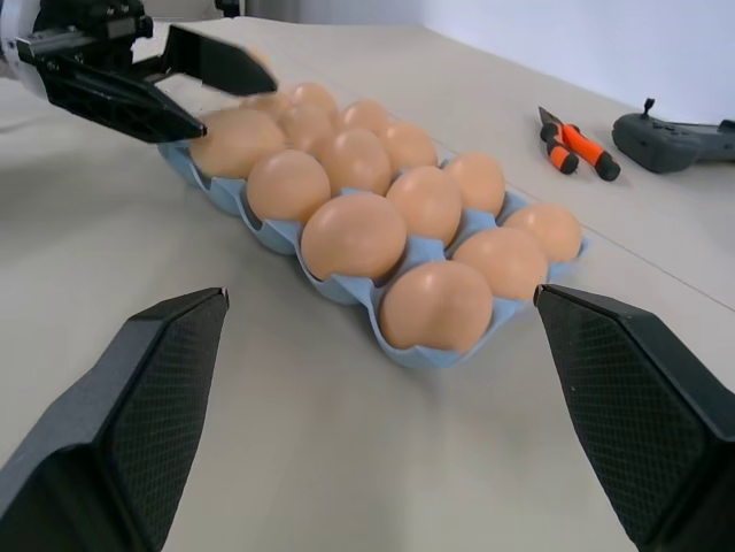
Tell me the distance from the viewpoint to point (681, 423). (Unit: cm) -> It's 6.0 cm away.
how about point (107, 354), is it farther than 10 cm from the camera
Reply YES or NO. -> NO.
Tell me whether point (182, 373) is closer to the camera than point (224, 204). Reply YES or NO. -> YES.
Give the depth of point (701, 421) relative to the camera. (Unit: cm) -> Maybe 5.7 cm.
